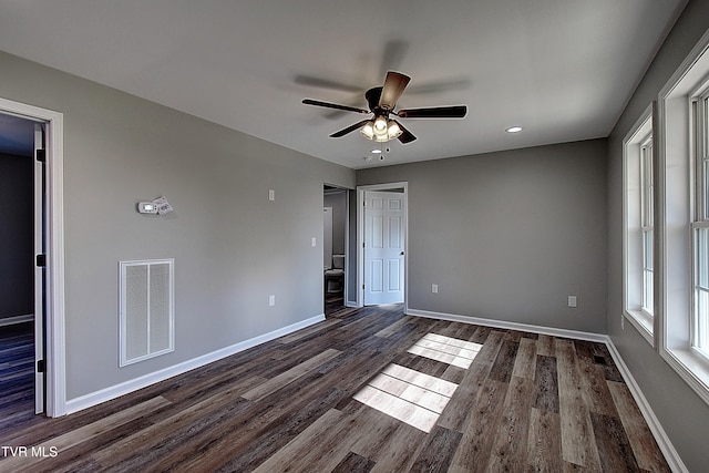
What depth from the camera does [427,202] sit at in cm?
496

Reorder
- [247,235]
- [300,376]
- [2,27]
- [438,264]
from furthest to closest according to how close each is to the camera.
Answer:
1. [438,264]
2. [247,235]
3. [300,376]
4. [2,27]

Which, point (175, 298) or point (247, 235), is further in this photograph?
point (247, 235)

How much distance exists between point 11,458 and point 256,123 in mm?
2957

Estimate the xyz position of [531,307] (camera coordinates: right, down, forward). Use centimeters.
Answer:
(228, 92, 423)

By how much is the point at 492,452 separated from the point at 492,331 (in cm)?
252

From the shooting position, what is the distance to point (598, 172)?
3824 millimetres

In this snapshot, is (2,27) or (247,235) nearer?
(2,27)

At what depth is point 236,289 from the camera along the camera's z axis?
3537 mm

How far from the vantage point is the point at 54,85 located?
88.3 inches

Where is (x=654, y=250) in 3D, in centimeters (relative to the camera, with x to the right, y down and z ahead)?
(195, 9, 213)

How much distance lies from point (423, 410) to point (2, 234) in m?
5.98

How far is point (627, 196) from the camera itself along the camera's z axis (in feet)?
9.54

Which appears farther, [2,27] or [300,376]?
[300,376]

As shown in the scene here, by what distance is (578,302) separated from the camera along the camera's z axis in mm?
3953

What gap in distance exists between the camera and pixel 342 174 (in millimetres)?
5328

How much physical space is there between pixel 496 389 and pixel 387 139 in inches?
86.8

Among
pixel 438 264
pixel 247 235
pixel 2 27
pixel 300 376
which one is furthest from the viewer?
pixel 438 264

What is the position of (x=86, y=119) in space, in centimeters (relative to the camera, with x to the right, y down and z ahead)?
(-196, -86, 240)

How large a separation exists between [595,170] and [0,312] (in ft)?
26.0

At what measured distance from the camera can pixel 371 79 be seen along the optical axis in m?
2.33

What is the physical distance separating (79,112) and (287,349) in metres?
2.77

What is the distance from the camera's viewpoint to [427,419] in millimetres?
2248
